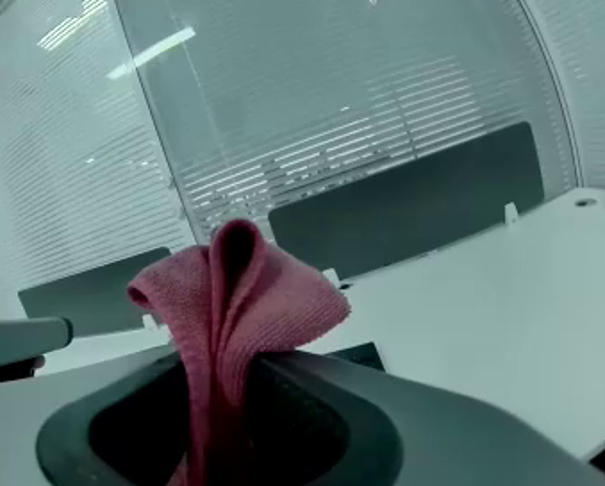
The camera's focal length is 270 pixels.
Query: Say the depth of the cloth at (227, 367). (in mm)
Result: The cloth at (227, 367) sits about 88 mm away.
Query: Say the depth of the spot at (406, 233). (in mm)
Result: The spot at (406, 233) sits about 729 mm away.
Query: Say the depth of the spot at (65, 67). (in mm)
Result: The spot at (65, 67) sits about 572 mm away.
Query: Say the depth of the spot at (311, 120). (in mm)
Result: The spot at (311, 120) sits about 687 mm away.
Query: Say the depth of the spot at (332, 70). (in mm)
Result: The spot at (332, 70) sits about 657 mm away.
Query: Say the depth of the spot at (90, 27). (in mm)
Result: The spot at (90, 27) sits about 549 mm away.
